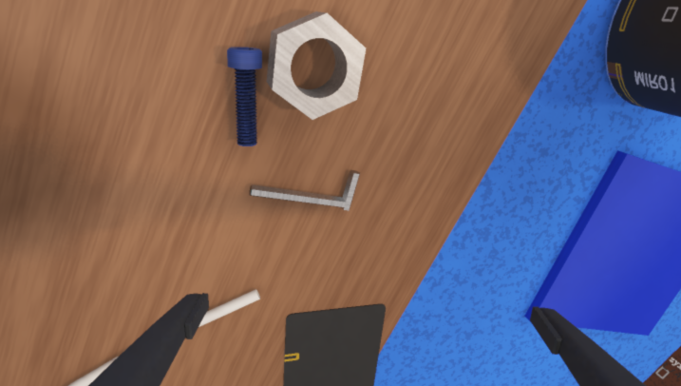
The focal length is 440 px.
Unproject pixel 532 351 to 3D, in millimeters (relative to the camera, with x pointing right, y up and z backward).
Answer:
(126, -104, -284)

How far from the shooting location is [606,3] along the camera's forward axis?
197 millimetres

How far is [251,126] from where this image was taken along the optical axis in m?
0.17

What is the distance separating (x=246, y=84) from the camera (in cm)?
16.0

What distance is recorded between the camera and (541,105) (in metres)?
0.21

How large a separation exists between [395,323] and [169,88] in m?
0.17

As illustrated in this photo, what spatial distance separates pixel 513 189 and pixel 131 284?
0.619 ft

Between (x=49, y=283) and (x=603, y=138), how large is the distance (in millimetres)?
270

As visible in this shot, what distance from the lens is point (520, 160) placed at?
219 millimetres

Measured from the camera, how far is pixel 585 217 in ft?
0.80

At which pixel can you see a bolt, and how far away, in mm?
[245,91], 160 mm

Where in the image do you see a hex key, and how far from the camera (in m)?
[311, 197], 0.190 m

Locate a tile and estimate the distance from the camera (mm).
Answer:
(634, 246), 260 mm

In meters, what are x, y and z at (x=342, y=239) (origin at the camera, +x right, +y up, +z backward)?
(0.001, -0.022, -0.209)

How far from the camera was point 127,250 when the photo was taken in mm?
182

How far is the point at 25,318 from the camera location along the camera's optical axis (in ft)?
0.59

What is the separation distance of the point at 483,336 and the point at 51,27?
26.1cm

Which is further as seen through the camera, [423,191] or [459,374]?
[459,374]

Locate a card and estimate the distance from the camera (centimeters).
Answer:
(330, 365), 23.8 centimeters

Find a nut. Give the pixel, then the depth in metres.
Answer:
[342, 73], 0.165 metres
